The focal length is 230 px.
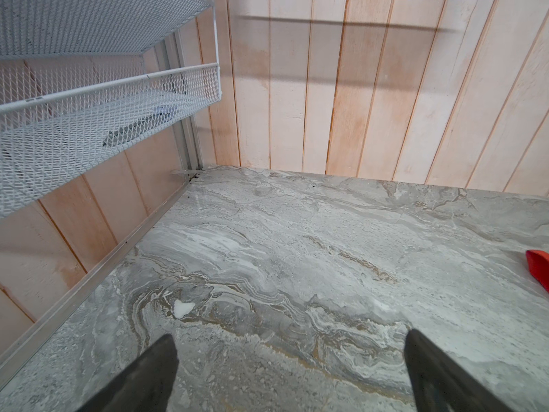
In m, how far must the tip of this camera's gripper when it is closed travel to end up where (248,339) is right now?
0.132

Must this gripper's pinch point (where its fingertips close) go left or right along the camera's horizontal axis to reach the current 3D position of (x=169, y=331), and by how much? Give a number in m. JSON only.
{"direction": "left", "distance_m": 0.101}

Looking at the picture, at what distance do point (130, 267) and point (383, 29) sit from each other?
18.62 inches

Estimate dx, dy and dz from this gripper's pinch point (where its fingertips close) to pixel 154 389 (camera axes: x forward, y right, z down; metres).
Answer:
(-0.012, -0.047, 0.006)

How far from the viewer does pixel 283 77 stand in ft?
1.367

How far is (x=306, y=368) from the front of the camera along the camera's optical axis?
18.7cm

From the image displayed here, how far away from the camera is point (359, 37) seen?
1.201ft

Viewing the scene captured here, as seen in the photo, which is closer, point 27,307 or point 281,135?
point 27,307

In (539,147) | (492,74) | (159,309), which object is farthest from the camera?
(539,147)

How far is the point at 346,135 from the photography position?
1.444 feet

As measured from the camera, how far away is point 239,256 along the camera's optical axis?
28.7 centimetres

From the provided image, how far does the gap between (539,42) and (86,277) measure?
71.8 centimetres

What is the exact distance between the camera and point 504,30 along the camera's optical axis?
0.323m

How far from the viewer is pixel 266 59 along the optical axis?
1.345 feet

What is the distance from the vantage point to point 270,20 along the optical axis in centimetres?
38.1

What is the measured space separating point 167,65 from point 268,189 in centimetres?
26.5

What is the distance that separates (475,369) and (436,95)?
37.9 centimetres

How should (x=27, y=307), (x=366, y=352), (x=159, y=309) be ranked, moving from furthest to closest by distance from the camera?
(x=27, y=307) → (x=159, y=309) → (x=366, y=352)

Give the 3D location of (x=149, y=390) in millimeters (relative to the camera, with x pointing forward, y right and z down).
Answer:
(78, -41, 57)

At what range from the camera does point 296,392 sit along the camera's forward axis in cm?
17.4

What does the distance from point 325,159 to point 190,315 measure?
1.178 feet

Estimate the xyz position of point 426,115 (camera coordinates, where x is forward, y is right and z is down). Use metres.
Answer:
(0.394, 0.271, -0.149)

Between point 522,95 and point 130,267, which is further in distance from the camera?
point 522,95

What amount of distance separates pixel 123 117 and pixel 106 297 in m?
0.170

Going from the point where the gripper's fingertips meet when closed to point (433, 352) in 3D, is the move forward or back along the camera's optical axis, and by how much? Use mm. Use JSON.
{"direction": "back", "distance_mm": 20}

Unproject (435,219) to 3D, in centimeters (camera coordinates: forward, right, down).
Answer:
(33.8, 24.9, 1.9)

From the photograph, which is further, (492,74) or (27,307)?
(492,74)
